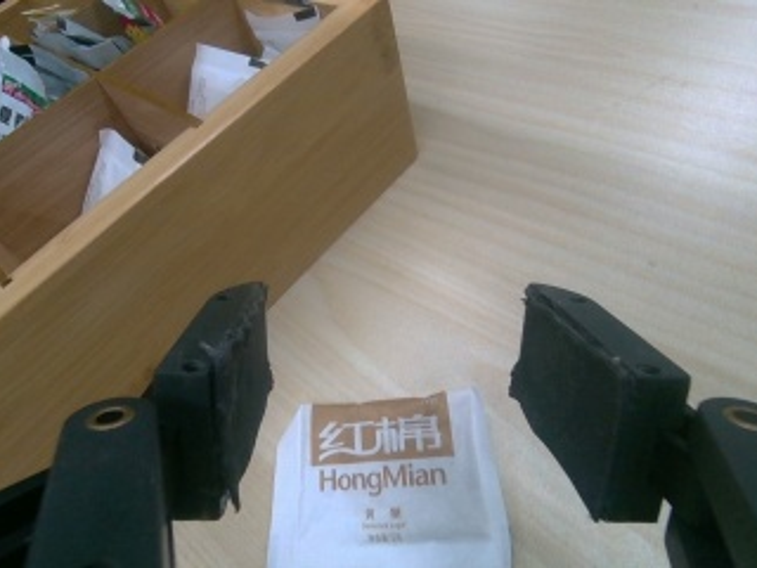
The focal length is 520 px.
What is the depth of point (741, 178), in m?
0.19
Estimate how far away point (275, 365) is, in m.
0.19
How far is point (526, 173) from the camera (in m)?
0.21
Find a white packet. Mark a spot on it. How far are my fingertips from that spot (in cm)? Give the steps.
Where the fingertips would meet: pixel (387, 314), depth ≈ 11.2 cm
White packet: pixel (386, 486), depth ≈ 14.8 cm
Ahead = object depth - fingertip depth = 14.8 - 11.2 = 3.6 cm
Right of the fingertips ≈ 0.3 cm
Down from the fingertips ≈ 5.2 cm
Distance = √(ahead² + right² + down²) = √(3.6² + 0.3² + 5.2²) = 6.3 cm
